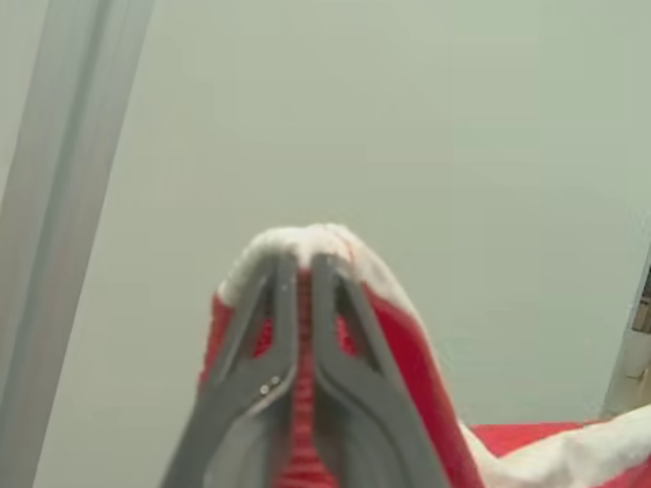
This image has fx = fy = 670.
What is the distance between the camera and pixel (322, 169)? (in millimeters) 623 millimeters.
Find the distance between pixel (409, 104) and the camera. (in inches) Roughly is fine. 27 inches.
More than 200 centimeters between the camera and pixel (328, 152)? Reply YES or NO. NO.
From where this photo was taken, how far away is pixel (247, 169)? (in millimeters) 566 millimeters.
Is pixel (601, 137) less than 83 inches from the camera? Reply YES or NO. YES.
